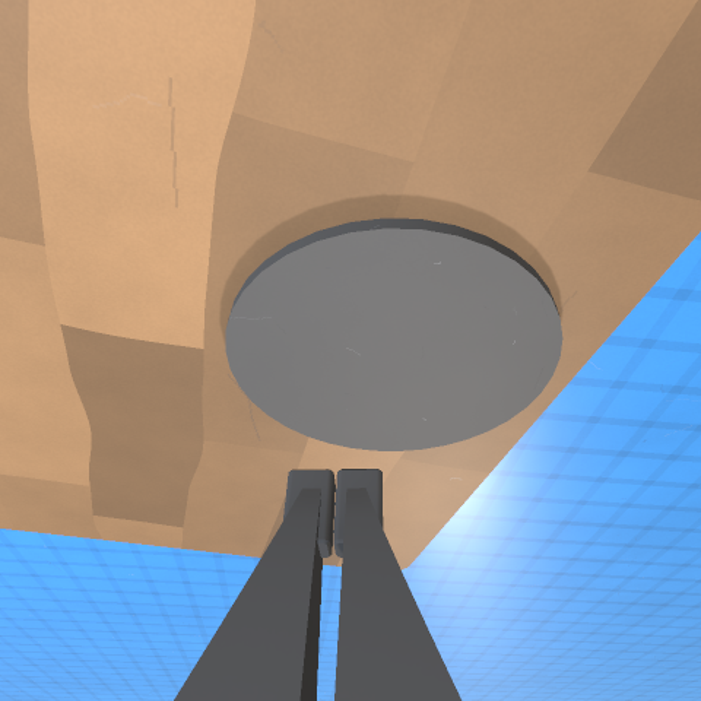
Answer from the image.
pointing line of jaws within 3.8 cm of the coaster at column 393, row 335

yes

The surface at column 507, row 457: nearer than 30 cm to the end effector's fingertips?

yes

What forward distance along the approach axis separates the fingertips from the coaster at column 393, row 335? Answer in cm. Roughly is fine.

5 cm

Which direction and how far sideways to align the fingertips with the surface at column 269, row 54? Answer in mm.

left by 12 mm

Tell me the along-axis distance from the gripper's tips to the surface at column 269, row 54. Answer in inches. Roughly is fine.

2 in

